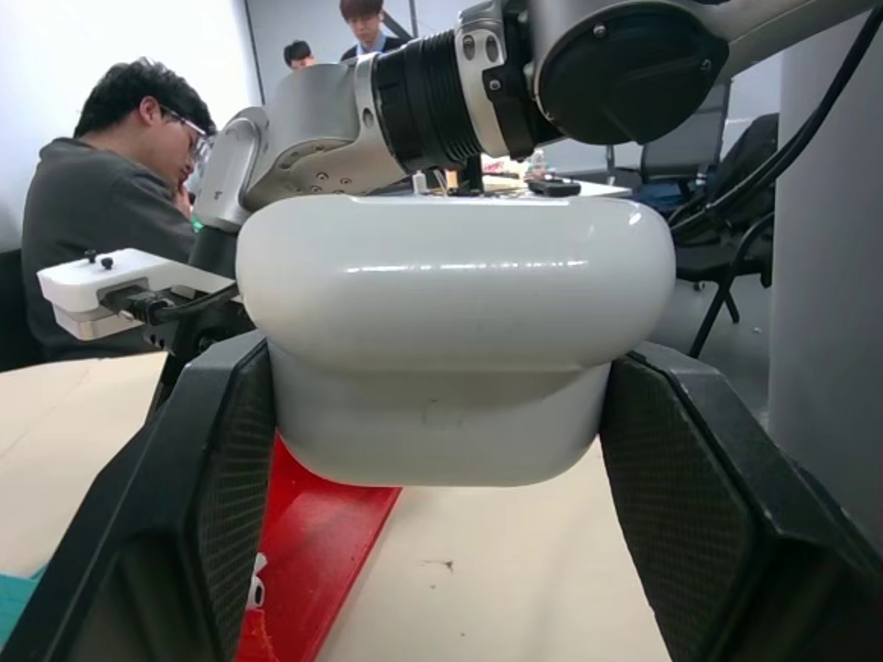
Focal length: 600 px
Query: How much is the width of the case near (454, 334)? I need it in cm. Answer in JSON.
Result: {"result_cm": 4.8}
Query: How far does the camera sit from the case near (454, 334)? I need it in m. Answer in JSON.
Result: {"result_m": 0.074}
